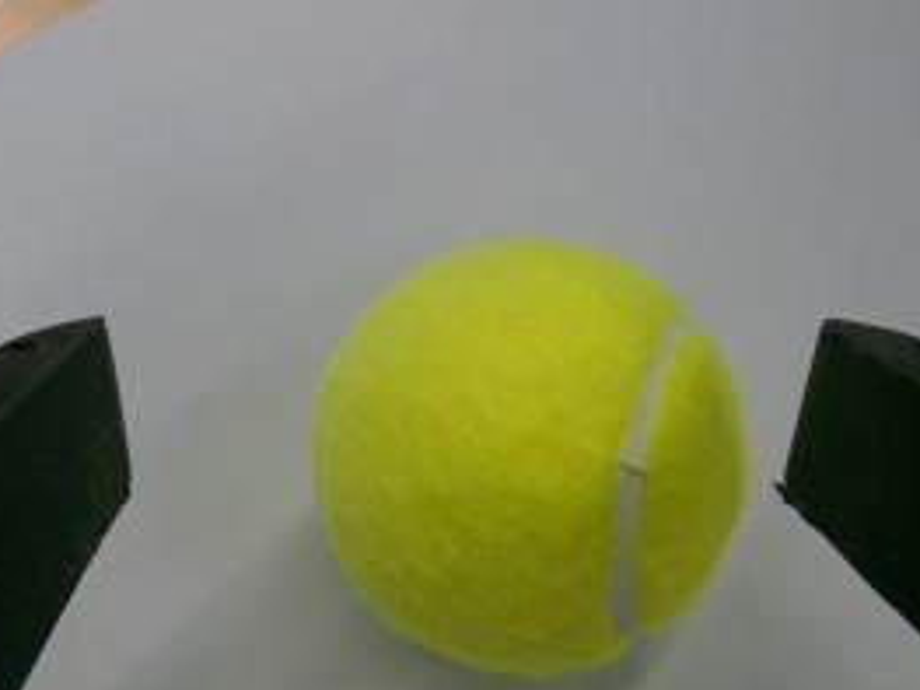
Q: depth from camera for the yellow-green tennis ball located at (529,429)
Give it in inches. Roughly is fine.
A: ~4 inches
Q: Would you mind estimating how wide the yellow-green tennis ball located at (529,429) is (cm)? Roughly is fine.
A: ~6 centimeters
